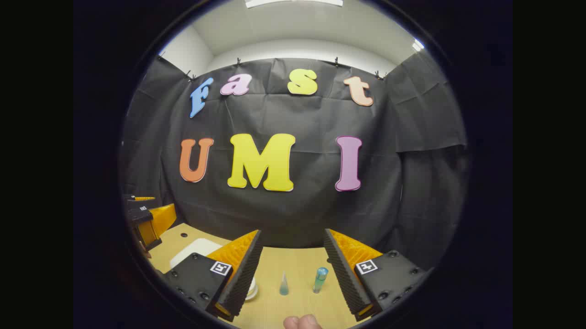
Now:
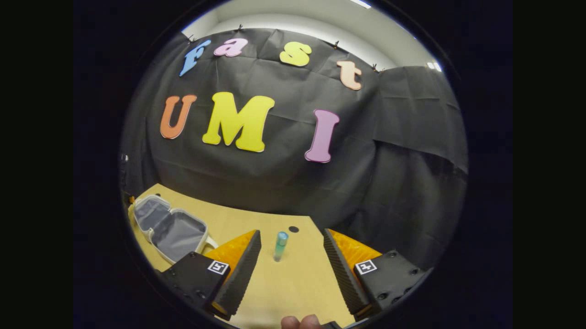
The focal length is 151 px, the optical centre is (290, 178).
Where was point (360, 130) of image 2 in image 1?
[384, 148]
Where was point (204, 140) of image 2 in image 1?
[229, 183]
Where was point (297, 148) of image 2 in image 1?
[327, 180]
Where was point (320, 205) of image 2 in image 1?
[357, 232]
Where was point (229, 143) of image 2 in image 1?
[256, 186]
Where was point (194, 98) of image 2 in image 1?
[211, 141]
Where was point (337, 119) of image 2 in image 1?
[360, 143]
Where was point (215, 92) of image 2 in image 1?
[232, 134]
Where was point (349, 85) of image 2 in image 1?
[361, 103]
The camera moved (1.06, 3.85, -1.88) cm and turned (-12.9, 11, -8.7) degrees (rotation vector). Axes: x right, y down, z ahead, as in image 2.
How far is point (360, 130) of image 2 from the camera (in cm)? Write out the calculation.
Same point in image 1: (384, 148)
Lens distortion: too large to triangulate
Depth by eye: about 86.9 cm
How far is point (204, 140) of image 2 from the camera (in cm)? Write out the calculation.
Same point in image 1: (229, 183)
Lens distortion: too large to triangulate
Depth by eye: about 66.6 cm
